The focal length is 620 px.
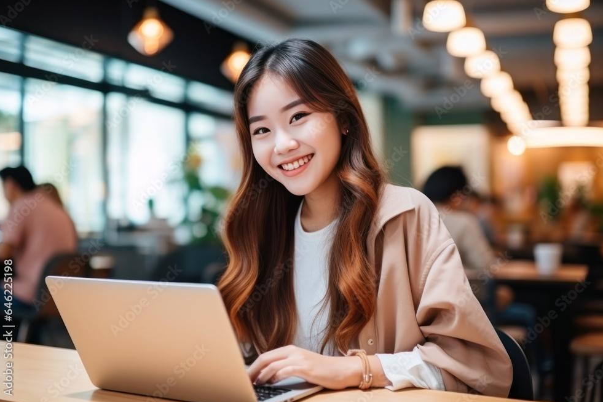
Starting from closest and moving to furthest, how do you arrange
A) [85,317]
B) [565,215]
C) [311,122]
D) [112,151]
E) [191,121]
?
[85,317], [311,122], [112,151], [191,121], [565,215]

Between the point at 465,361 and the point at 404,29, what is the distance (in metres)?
4.90

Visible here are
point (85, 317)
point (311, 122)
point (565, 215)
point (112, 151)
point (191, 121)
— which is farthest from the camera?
point (565, 215)

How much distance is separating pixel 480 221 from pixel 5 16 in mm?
4901

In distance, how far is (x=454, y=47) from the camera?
4798mm

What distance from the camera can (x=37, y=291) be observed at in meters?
3.57

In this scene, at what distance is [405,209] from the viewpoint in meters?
1.29

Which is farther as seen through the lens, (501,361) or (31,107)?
(31,107)

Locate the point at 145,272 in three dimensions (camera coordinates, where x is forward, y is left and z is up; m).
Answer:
(5.49, 1.39, -0.64)

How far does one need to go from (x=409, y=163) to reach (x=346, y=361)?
1011cm

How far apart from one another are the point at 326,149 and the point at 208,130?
21.5ft

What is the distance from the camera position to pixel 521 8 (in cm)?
652

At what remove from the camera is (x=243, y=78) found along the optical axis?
1.42 meters

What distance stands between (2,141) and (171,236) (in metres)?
2.98

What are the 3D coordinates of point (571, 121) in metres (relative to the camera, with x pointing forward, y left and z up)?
(9.92, -4.35, 1.28)

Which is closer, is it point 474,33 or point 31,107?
point 31,107

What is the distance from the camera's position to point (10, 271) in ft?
10.3

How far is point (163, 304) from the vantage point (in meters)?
0.99

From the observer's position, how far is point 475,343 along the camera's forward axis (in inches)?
47.1

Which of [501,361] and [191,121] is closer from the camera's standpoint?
[501,361]

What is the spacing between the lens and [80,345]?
3.83ft

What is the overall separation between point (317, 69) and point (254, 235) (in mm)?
443

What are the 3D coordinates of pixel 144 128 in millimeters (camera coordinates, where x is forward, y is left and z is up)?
(6492, 1652, 768)
